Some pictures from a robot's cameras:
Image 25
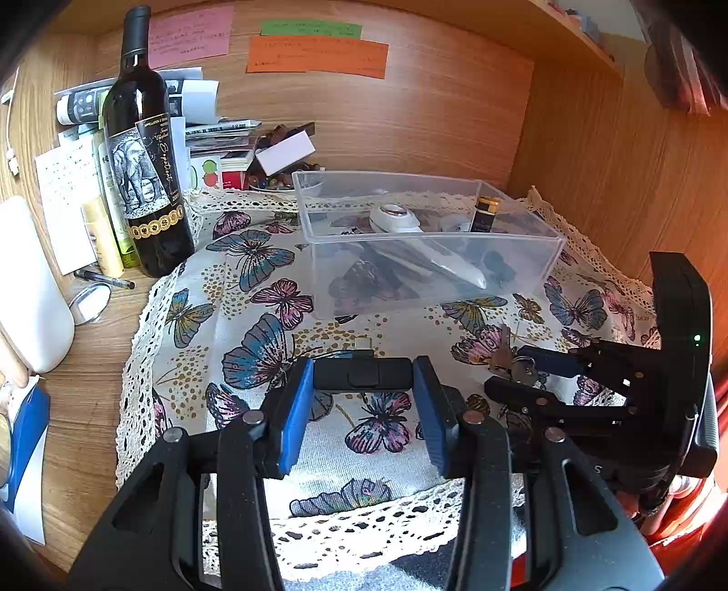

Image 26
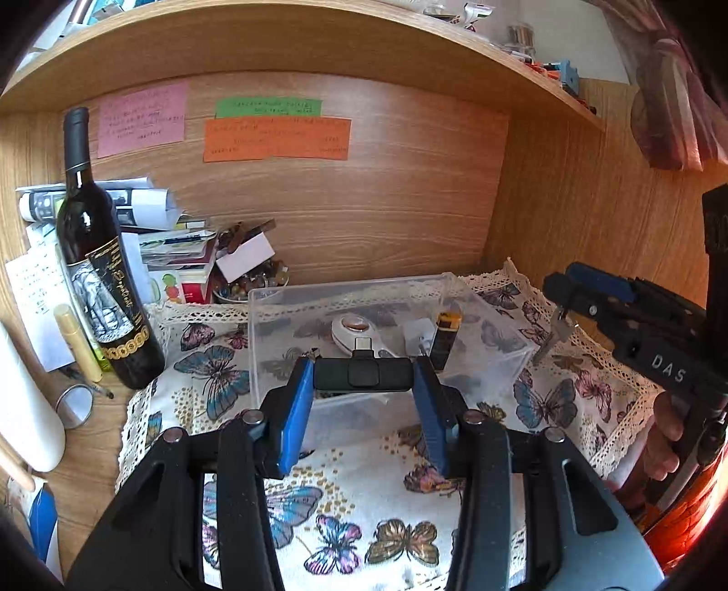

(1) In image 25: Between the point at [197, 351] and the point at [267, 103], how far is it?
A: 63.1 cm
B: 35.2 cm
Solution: B: 35.2 cm
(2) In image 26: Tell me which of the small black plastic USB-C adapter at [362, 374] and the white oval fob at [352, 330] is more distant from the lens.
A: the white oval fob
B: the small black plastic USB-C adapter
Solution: A: the white oval fob
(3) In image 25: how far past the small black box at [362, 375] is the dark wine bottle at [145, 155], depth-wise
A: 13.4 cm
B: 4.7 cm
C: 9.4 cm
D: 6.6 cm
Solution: B: 4.7 cm
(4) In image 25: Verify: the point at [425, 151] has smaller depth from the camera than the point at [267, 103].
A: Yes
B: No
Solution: B: No
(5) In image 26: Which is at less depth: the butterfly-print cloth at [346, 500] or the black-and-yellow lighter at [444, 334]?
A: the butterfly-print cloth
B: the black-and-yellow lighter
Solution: A: the butterfly-print cloth
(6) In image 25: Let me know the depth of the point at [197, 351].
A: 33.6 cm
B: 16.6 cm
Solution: B: 16.6 cm
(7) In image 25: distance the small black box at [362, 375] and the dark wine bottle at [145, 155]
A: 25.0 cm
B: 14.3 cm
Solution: A: 25.0 cm
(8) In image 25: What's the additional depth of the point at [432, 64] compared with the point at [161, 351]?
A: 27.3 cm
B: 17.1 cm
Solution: B: 17.1 cm
